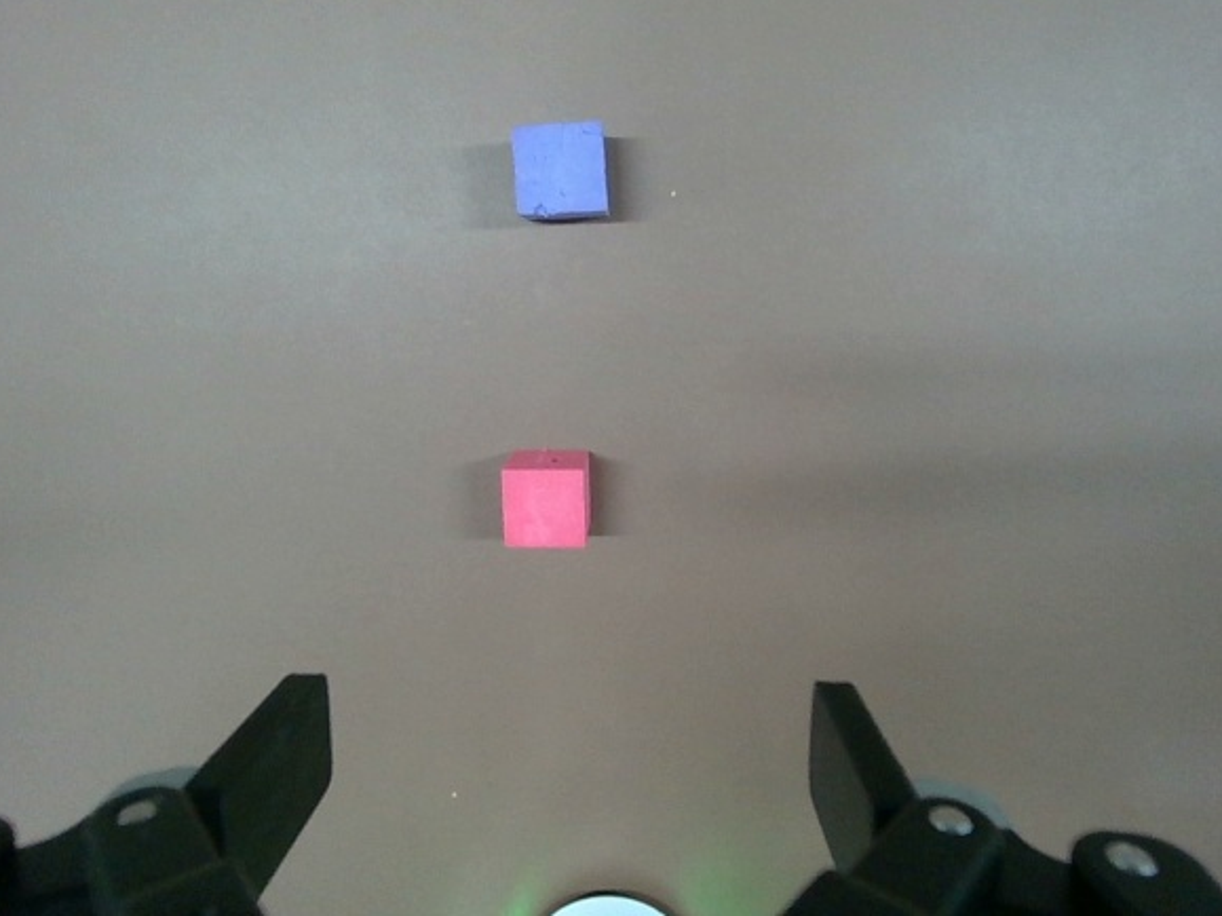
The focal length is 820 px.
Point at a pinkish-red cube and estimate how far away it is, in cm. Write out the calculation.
Location: (547, 497)
Edge pixels: (501, 499), (592, 499)
Apparent size = 592 - 501 = 91 px
Real size: about 6.6 cm
Distance from the camera = focal length * real size / apparent size = 820 * 6.6 / 91 = 59.5 cm
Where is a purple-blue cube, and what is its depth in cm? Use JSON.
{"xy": [558, 169], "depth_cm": 54.7}
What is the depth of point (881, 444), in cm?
64.1
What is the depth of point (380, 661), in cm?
68.0
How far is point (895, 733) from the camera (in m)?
0.687
